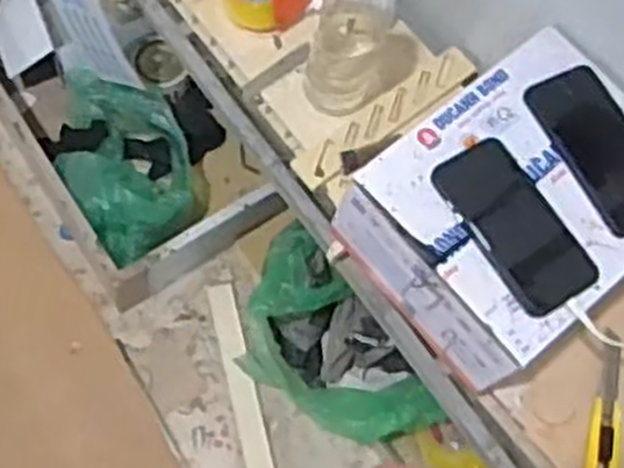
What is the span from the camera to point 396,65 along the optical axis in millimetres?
1075

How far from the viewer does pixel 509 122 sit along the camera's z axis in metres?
0.888

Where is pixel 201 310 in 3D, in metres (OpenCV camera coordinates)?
(-0.178, 0.121, 1.466)

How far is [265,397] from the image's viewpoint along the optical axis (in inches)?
56.16

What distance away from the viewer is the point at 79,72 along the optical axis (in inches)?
56.73

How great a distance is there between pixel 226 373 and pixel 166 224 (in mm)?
252

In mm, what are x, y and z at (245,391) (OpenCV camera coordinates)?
(-104, 239, 1422)

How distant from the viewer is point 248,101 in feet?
3.513

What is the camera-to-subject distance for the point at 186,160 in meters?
1.471

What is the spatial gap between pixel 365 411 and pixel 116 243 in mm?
431

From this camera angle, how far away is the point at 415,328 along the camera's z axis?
98.4 centimetres

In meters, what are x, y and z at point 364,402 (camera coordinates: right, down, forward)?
(0.070, 0.234, 1.325)

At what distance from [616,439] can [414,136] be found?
364 millimetres

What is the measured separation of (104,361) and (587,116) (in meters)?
0.794

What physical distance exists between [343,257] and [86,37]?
0.524m

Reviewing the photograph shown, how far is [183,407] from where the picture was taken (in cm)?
141.0

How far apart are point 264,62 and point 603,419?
522mm

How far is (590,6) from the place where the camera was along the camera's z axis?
906 millimetres
